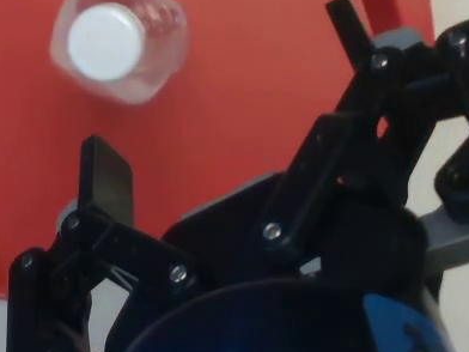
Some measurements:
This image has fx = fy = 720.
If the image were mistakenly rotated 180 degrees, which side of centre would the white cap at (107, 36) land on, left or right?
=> right
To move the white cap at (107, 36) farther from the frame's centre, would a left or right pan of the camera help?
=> right
